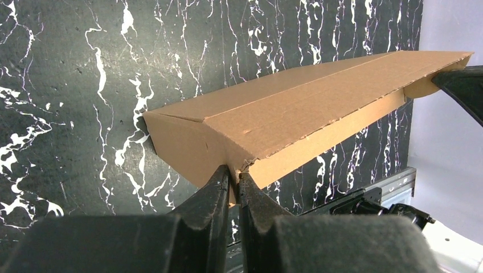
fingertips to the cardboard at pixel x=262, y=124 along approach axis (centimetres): 1.2
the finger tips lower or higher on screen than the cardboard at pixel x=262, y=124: lower
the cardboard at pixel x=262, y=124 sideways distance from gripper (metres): right 0.016
